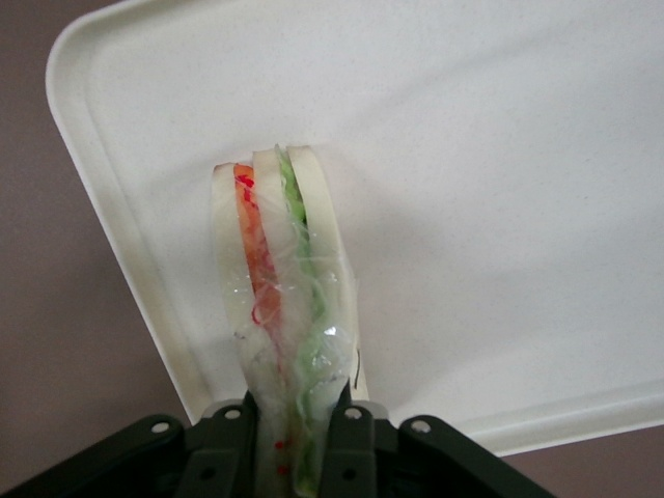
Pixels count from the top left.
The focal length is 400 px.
What distance separates the tray seen at <498, 208> from the camera? Use cm.
19.6 cm
Say how far the tray seen at <498, 208> is from the sandwich seen at <281, 301>. Use cm.
11.8 cm
distance camera the sandwich seen at <281, 301>
Use cm.
14.8 cm
